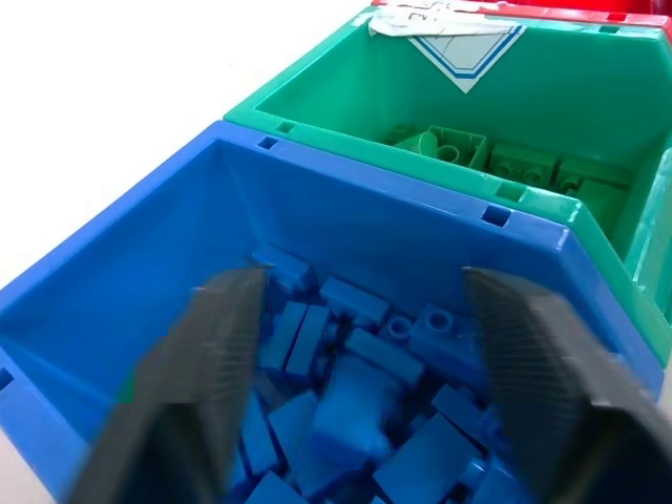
Q1. Which one is more in the foreground, pixel [310, 295] or pixel [186, 203]?
A1. pixel [186, 203]

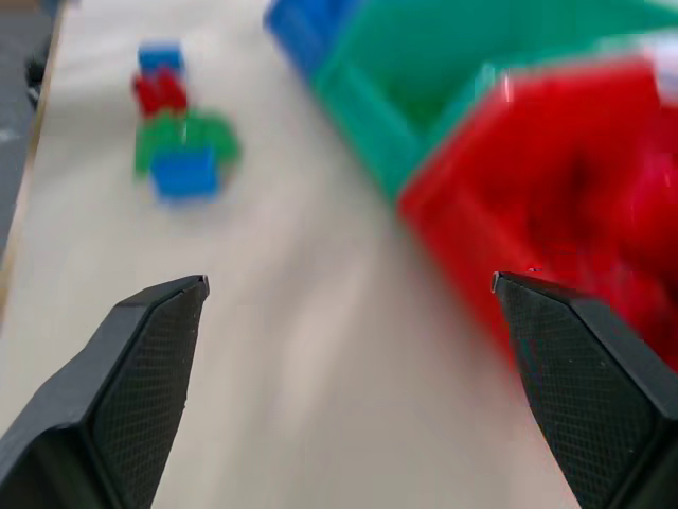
Q2. Which one is more in the foreground, pixel [316, 384] or pixel [56, 152]?
A2. pixel [316, 384]

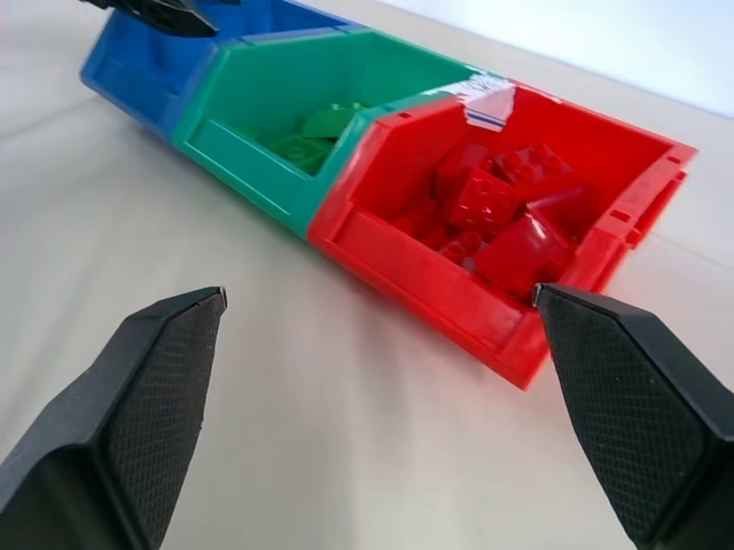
Q3. Which one is more in the foreground, pixel [87, 63] or pixel [608, 488]?
A3. pixel [608, 488]

